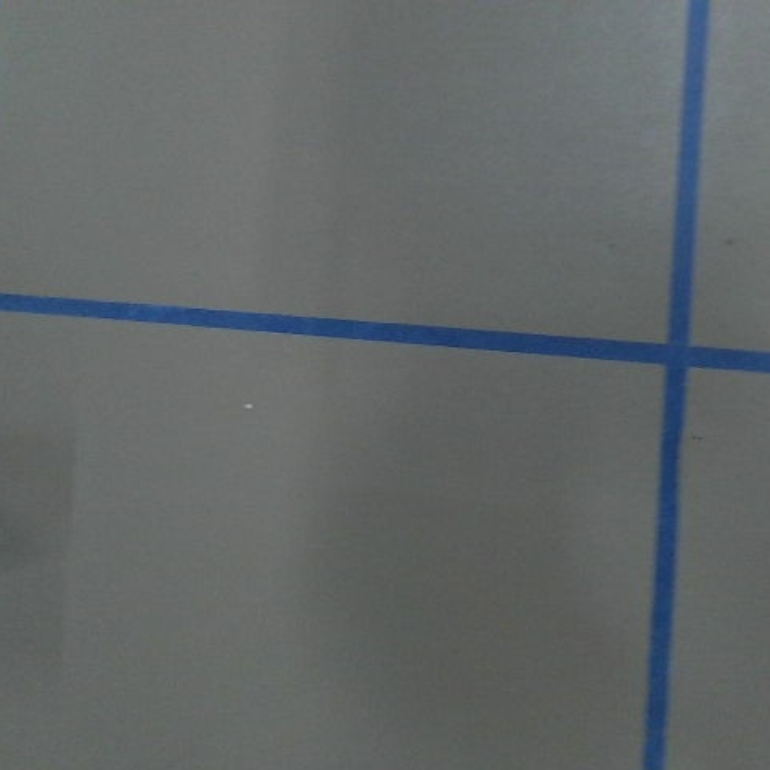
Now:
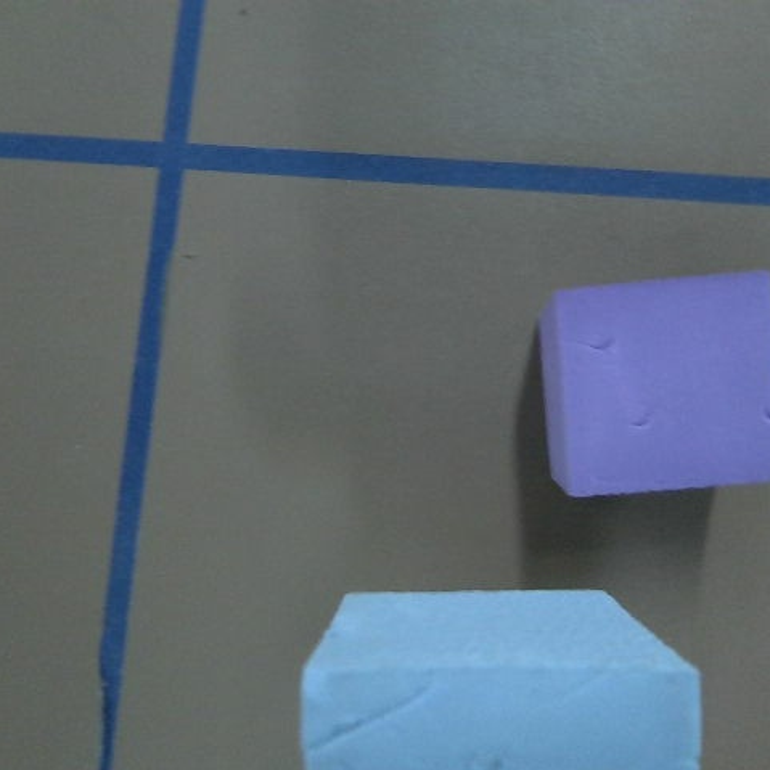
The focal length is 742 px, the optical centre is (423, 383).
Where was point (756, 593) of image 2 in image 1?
out of view
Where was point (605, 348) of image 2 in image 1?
out of view
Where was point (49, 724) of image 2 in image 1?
out of view
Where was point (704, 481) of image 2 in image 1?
out of view
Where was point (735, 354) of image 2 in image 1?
out of view
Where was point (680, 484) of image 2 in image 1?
out of view
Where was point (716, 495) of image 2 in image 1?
out of view
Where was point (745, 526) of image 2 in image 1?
out of view
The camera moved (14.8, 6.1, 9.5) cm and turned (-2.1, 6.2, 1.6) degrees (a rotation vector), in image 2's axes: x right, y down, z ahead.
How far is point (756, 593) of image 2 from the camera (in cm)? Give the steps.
In image 1: out of view, so can't triangulate
Depth by eye ≈ 26.4 cm
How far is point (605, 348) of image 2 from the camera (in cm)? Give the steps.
In image 1: out of view, so can't triangulate
Depth by eye ≈ 21.1 cm
